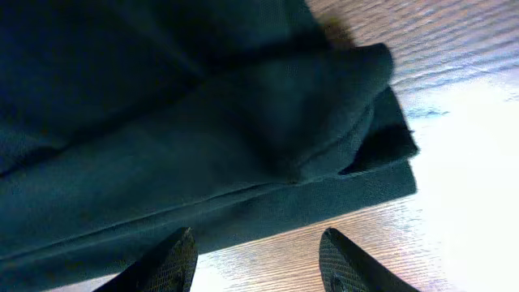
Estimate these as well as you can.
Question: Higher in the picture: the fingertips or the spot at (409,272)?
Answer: the fingertips

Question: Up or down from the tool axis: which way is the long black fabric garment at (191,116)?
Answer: up

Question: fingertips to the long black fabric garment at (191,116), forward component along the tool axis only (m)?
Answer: 0.062 meters

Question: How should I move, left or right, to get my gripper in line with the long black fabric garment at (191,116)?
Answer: left

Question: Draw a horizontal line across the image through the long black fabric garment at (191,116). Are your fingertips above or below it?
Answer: below

